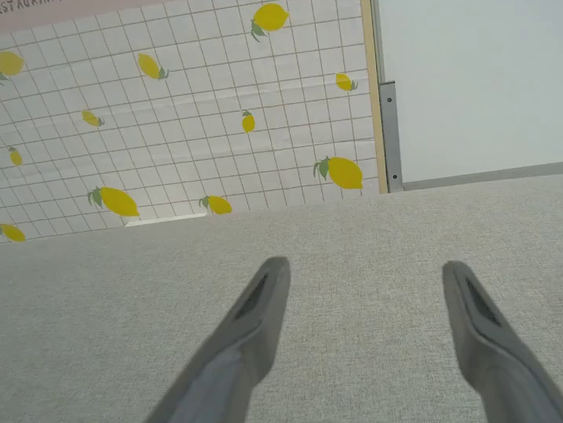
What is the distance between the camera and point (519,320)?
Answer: approx. 22.5 cm
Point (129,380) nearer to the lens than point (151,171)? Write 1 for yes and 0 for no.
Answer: 1
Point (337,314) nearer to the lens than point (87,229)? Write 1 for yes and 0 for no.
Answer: 1
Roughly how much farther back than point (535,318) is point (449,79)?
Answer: approx. 74.2 cm
